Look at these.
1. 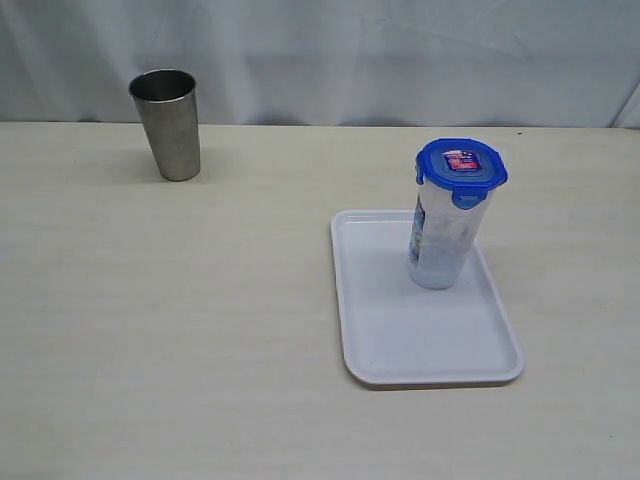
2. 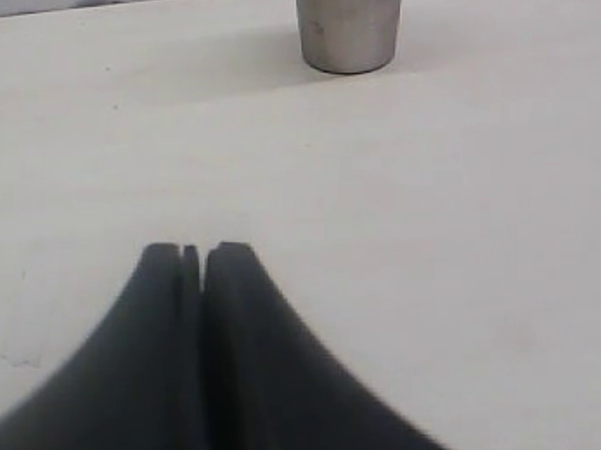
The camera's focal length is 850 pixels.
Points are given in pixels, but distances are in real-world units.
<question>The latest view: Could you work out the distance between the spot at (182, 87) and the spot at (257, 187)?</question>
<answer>12.5 cm</answer>
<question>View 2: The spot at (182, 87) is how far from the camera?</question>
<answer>54.6 cm</answer>
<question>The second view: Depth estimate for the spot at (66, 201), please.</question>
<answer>45.5 cm</answer>
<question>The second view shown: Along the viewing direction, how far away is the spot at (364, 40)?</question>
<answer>53.1 cm</answer>
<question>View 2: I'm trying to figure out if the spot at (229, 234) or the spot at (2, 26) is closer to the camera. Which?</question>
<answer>the spot at (229, 234)</answer>
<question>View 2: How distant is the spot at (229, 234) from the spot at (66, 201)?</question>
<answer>9.7 cm</answer>
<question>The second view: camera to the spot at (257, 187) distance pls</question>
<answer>45.8 cm</answer>
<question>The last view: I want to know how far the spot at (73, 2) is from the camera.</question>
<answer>65.5 cm</answer>
